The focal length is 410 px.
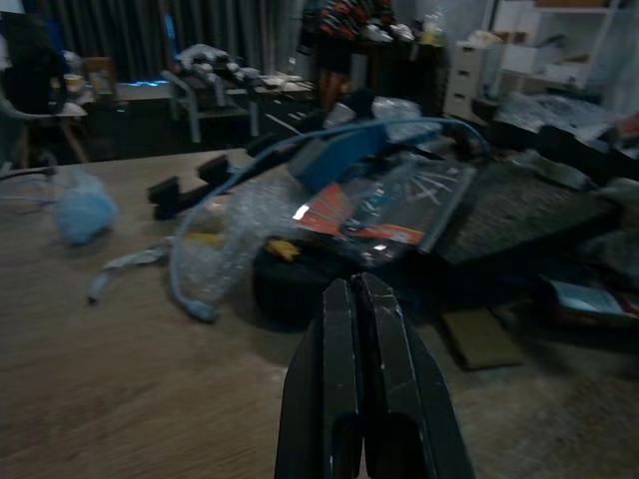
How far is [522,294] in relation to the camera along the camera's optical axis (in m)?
0.301

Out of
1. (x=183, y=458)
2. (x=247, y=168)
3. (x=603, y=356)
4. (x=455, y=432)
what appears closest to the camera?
(x=455, y=432)

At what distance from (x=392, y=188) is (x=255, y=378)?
16.9cm

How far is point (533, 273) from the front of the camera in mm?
303

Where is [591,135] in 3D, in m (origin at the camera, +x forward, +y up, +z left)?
(0.386, 0.096, -0.250)

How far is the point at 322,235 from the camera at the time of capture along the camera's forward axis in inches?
11.01

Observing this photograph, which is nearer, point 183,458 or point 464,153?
point 183,458

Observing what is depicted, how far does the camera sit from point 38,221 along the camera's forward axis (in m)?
0.380

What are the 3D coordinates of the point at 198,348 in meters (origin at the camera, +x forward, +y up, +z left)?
(0.252, -0.069, 0.079)

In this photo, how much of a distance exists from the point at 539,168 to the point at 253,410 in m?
0.304

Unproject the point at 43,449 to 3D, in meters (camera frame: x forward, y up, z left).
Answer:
(0.191, -0.099, 0.132)

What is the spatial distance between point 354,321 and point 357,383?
0.059ft

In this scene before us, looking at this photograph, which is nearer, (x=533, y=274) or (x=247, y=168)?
(x=533, y=274)

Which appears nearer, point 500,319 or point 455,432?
point 455,432

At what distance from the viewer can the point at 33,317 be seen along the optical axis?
0.269m

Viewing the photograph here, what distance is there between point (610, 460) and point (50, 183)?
52.1 centimetres

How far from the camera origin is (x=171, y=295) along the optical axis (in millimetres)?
292

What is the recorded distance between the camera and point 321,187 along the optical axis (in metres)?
0.360

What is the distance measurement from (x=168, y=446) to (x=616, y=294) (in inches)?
11.22

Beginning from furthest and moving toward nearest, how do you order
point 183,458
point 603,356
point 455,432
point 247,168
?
1. point 247,168
2. point 603,356
3. point 183,458
4. point 455,432

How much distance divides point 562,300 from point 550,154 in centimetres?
14.4

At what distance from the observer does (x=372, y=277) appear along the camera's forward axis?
0.098m

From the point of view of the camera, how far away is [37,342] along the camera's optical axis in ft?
0.823
